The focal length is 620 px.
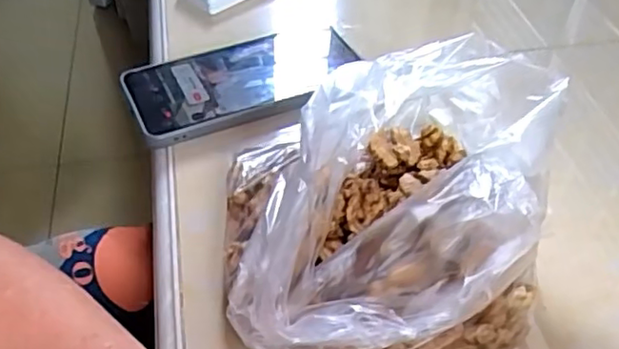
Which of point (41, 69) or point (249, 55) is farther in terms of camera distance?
point (41, 69)

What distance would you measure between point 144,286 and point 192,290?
7.0cm

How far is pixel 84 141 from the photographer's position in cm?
149.5

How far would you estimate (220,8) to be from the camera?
0.494 meters

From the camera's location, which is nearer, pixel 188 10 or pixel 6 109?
pixel 188 10

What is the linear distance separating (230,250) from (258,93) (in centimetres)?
13.7

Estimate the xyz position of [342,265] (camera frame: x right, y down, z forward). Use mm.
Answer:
(15, 41, 281)

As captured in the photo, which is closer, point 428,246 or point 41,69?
point 428,246

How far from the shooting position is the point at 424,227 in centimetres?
27.6

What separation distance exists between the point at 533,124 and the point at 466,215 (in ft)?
0.203

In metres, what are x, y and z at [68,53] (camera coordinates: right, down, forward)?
(-0.575, -0.287, 1.467)

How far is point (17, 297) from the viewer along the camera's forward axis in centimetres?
26.7

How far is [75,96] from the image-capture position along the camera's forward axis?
1.458 m

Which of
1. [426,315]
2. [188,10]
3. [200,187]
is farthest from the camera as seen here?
[188,10]

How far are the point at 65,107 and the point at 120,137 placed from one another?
0.169 meters

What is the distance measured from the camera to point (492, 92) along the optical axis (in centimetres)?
33.5

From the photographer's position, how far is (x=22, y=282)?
275 millimetres

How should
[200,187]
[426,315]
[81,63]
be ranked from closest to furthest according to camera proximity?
[426,315] < [200,187] < [81,63]

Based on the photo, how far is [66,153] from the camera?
5.063 feet

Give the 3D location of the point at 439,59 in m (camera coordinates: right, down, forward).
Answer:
(0.066, -0.058, 0.314)

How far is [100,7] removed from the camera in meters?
1.282

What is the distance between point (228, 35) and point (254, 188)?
0.690 feet
